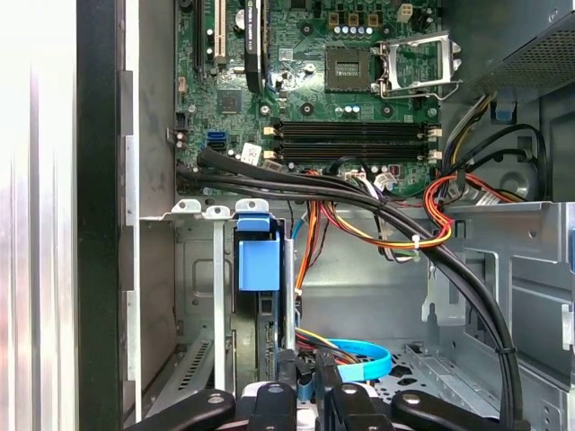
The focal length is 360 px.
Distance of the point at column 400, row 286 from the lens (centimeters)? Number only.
35.1

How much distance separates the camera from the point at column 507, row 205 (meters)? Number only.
0.231

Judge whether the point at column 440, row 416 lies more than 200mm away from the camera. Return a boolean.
false

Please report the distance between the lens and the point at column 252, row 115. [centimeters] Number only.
32.7

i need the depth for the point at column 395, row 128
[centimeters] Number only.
32.9

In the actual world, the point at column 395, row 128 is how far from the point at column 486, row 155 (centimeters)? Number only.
9.7

